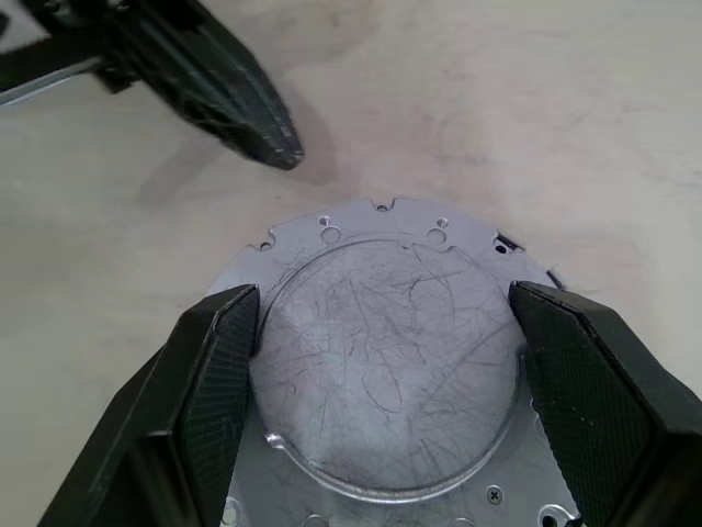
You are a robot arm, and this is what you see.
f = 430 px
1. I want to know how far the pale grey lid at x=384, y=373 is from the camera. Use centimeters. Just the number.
9.1
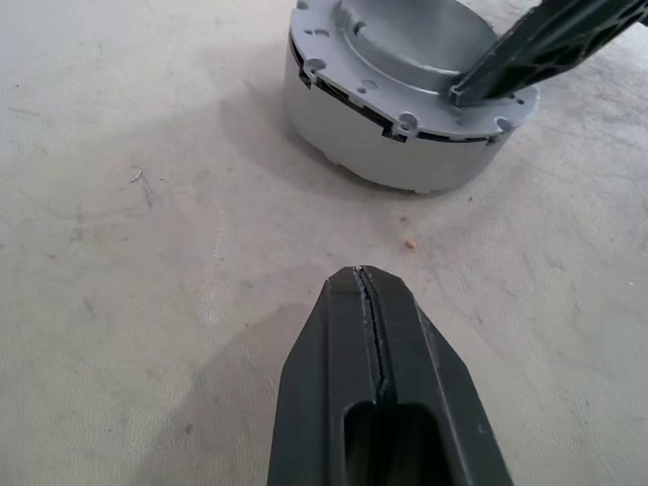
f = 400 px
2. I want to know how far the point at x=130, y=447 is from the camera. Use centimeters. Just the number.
8.6
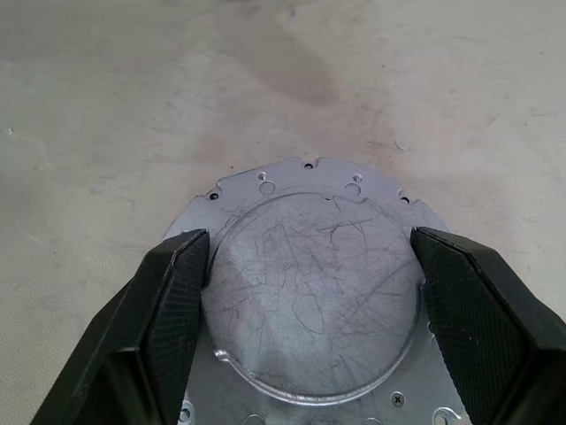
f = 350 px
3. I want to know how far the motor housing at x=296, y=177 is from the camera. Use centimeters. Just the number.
11.4
